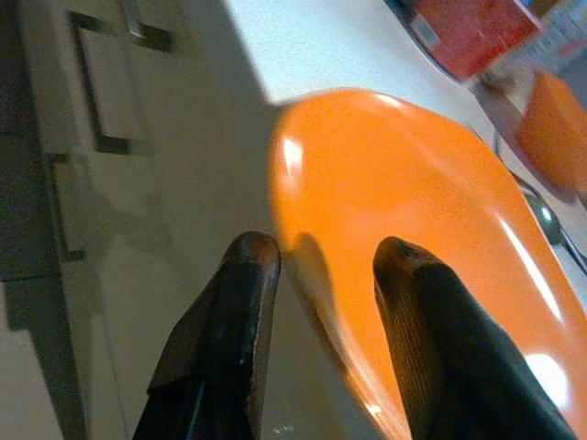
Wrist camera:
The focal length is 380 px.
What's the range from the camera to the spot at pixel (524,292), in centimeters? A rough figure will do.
Roughly 23 cm.
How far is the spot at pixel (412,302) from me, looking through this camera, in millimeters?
Estimated at 74 mm.
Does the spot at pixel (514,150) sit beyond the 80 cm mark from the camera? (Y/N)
N
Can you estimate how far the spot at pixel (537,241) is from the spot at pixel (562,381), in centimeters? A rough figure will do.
I'd say 9 cm.
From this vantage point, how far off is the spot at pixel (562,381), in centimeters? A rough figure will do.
It's about 20 cm away.
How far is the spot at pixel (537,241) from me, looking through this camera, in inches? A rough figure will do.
About 10 in.
